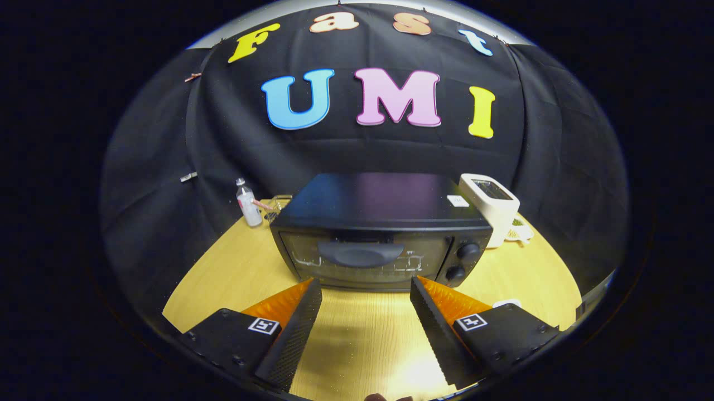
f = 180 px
Input: How far from the spot at pixel <217, 155> is the spot at pixel <418, 338>? Use m.
Output: 1.075
Input: What distance separates the spot at pixel <217, 155> from the camera? Use m.
Output: 0.662
Input: Can you estimate how far the spot at pixel <223, 208> is from the spot at pixel <380, 140>? Use m.
Output: 0.879
Input: Compare the depth of the spot at pixel <380, 140> and the spot at pixel <456, 260>; which is closer to the camera?
Output: spot at pixel <456, 260>
Input: For this image, determine the depth of the spot at pixel <461, 143>. Use m.
Output: 0.732
Input: How far from the camera would you say the spot at pixel <418, 338> is? Use m.
Output: 0.198
Input: The spot at pixel <456, 260> to the spot at pixel <461, 143>, how far? Use m.
Output: 0.749
Input: Tell which is farther away: the spot at pixel <223, 208> or the spot at pixel <231, 272>.
Output: spot at pixel <223, 208>
